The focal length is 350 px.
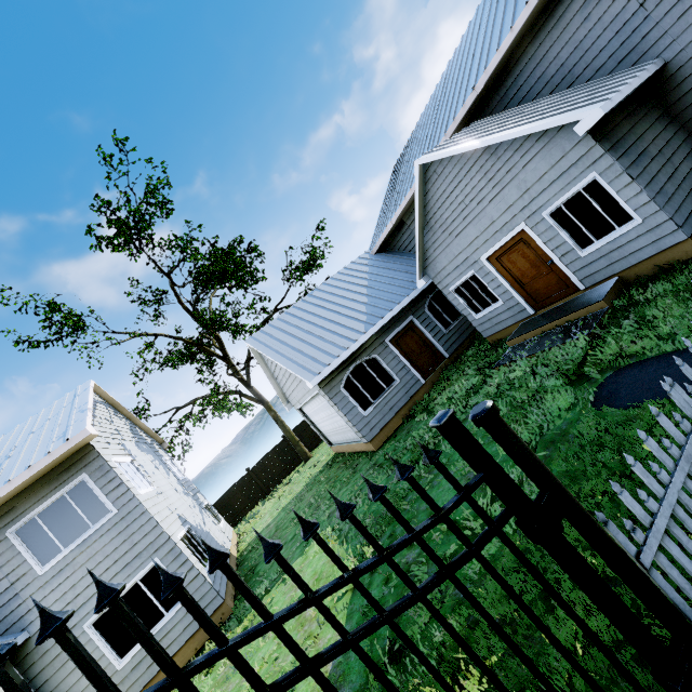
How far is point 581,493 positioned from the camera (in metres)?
4.43

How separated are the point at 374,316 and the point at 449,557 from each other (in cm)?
933

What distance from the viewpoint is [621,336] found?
6324mm

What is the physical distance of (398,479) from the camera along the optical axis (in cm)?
206

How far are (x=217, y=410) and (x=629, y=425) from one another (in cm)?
1597

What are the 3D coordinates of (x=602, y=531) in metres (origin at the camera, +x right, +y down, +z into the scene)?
(1.69, 1.22, 2.28)

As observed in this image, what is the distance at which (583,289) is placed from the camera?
861cm

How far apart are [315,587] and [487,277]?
362 inches

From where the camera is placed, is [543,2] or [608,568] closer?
[608,568]

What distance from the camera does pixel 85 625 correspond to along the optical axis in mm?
8492

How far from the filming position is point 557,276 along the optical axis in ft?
29.2

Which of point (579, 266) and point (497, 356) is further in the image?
point (497, 356)

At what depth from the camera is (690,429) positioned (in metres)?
2.85

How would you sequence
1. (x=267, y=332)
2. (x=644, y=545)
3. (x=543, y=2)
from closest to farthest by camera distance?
1. (x=644, y=545)
2. (x=543, y=2)
3. (x=267, y=332)

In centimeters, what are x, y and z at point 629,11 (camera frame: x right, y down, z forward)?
(601, -709, 733)

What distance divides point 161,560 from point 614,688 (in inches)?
401

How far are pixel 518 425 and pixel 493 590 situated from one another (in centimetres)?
313

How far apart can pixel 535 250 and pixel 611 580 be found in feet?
25.0

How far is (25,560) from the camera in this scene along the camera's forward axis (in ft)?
28.0

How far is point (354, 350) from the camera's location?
1270cm

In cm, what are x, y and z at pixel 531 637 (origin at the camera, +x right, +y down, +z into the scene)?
(188, 295, 350)

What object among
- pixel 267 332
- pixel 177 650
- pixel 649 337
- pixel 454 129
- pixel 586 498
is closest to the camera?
pixel 586 498

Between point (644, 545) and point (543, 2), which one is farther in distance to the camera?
point (543, 2)
